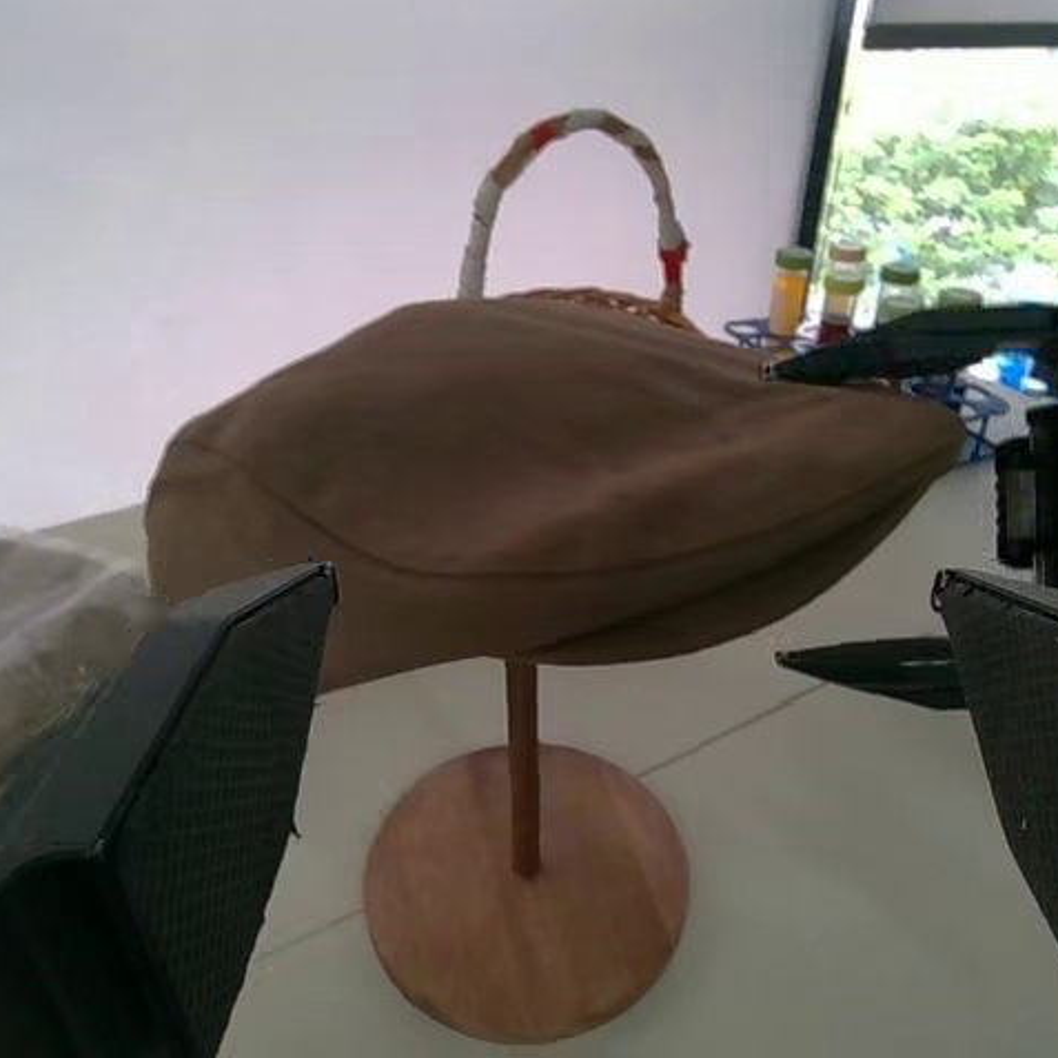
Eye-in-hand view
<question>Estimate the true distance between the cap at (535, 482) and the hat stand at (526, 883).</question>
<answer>22.9 centimetres</answer>
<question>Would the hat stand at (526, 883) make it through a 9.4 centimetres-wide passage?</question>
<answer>no</answer>
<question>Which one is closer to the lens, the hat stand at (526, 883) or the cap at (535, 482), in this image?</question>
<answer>the cap</answer>
